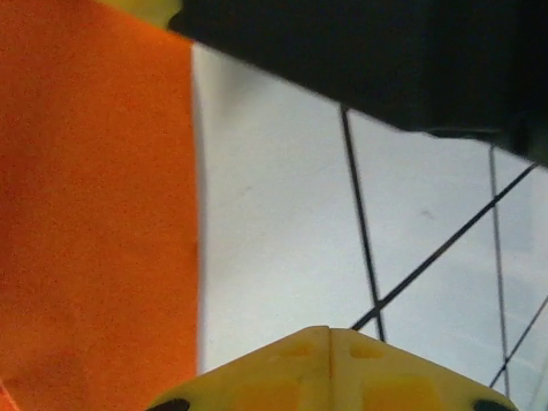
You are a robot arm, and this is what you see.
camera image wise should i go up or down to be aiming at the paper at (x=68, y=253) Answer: Up
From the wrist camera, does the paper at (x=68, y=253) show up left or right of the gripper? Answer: Left
